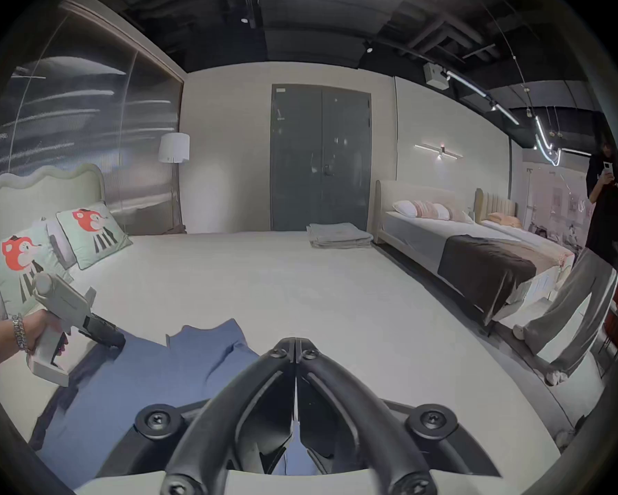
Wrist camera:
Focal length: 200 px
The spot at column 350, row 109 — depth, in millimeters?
2370 mm
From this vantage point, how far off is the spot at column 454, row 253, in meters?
1.283 m
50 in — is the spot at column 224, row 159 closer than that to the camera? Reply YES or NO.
NO
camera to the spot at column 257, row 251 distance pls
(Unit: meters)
0.837 m
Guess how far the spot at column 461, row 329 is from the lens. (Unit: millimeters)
361 mm
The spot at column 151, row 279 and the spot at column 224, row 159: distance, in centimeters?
236.9 cm
